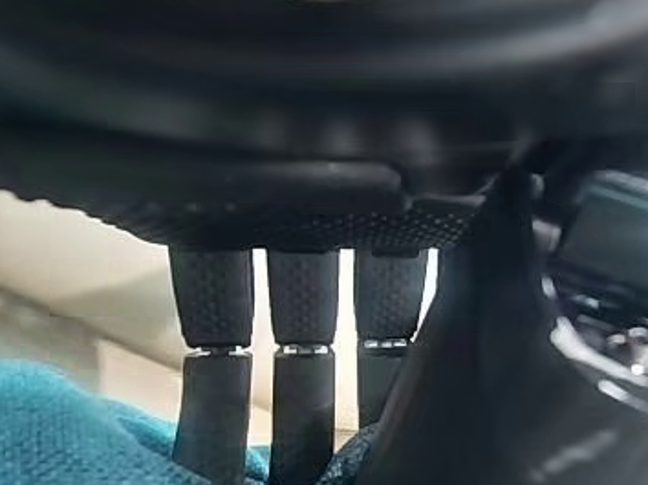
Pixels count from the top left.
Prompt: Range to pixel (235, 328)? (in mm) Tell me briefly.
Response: The camera sees pixel (235, 328) at a depth of 130 millimetres.

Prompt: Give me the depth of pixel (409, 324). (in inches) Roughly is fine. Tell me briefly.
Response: Pixel (409, 324) has a depth from the camera of 5 inches.

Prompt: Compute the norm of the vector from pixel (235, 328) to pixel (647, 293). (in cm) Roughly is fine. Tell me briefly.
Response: The direct distance between pixel (235, 328) and pixel (647, 293) works out to 9 centimetres.

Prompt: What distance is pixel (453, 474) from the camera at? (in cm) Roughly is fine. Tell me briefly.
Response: Pixel (453, 474) lies at roughly 6 centimetres from the camera.

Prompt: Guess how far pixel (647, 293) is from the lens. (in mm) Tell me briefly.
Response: The distance between the lens and pixel (647, 293) is 59 millimetres.

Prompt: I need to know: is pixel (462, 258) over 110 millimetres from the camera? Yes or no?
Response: no

